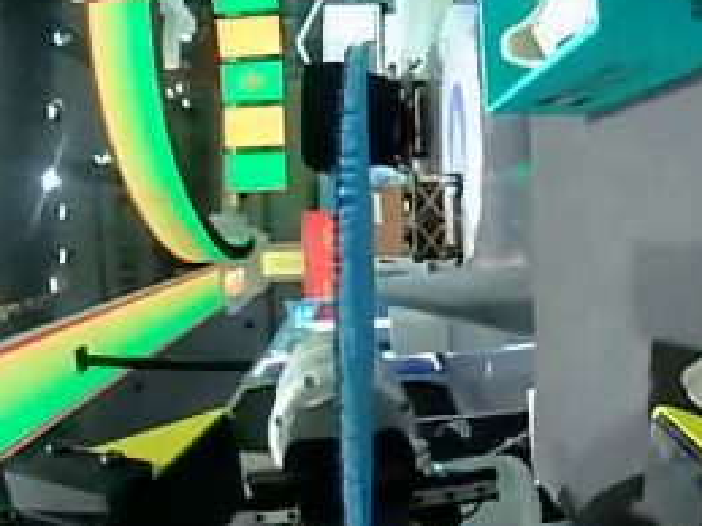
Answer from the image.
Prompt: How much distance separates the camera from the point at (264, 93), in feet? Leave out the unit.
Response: 24.0

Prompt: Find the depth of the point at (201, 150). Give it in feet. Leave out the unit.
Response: 24.9

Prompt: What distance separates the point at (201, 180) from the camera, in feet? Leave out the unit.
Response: 25.3

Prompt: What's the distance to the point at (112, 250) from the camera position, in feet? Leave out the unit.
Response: 25.3

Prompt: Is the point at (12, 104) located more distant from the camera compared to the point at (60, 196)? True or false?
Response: false

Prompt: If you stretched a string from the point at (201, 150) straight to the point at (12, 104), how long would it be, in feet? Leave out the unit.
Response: 9.1

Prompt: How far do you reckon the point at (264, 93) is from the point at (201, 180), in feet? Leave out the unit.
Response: 4.8

